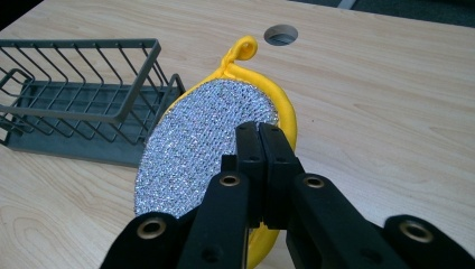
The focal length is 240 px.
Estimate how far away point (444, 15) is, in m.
1.21
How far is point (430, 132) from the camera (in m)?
0.25
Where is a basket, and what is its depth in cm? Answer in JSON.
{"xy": [87, 92], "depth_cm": 31.7}
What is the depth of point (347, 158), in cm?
24.6
